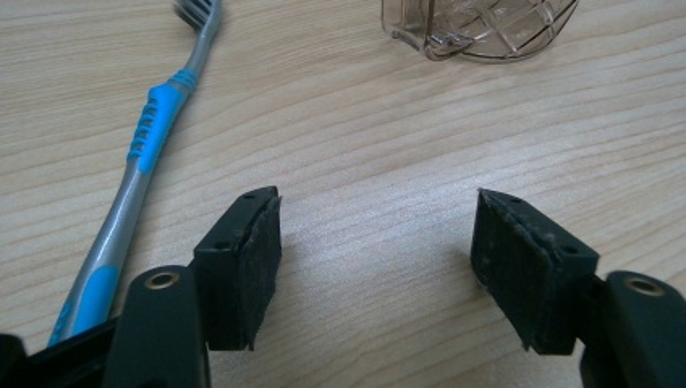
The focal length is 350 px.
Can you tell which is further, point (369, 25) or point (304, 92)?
point (369, 25)

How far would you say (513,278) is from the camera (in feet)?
0.244

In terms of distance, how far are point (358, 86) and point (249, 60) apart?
0.161ft

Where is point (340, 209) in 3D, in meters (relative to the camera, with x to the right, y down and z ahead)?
(-0.001, 0.005, 0.115)

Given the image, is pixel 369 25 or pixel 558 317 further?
pixel 369 25

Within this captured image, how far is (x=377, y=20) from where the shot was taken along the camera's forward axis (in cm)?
16.7

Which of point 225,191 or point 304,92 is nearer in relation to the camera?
point 225,191

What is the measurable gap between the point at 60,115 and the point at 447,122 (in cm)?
14.9

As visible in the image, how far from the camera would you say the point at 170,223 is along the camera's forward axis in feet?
0.366

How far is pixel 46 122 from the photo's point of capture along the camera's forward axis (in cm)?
13.3

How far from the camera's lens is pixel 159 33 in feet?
0.527

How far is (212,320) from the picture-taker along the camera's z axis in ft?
0.222

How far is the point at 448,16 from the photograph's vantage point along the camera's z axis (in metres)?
0.142

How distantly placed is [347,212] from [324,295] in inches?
1.08

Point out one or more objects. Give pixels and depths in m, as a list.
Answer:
- toothbrush [141, 170]: 0.110 m
- cup [482, 28]: 0.139 m

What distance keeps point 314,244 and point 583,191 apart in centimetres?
9.3

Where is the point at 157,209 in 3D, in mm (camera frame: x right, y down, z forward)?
(-61, 5, 114)

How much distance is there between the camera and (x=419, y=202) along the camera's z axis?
0.382 feet
